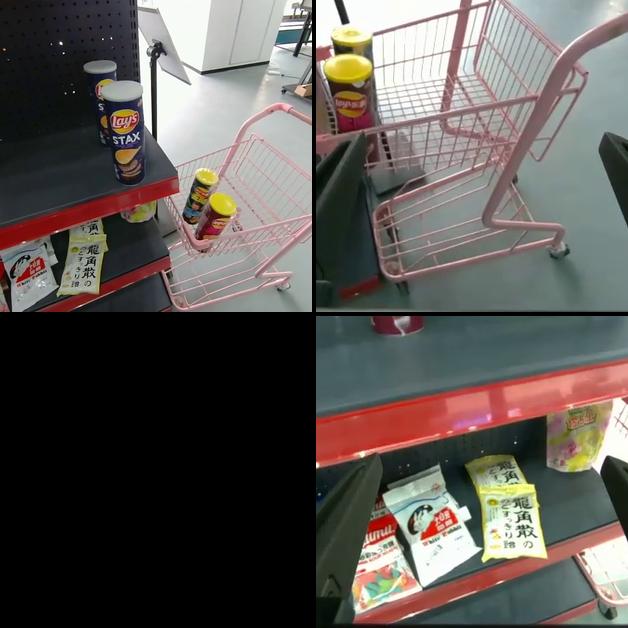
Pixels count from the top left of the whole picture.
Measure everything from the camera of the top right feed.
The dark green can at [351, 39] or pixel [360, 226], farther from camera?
That would be pixel [360, 226].
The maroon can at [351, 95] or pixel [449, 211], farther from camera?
That would be pixel [449, 211].
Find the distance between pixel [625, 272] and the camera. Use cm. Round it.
About 114 cm.
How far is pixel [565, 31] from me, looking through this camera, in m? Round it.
The camera is 2.33 m from pixel [565, 31].
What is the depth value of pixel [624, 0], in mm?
2674 mm, roughly.
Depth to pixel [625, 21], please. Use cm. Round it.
I'd say 44 cm.
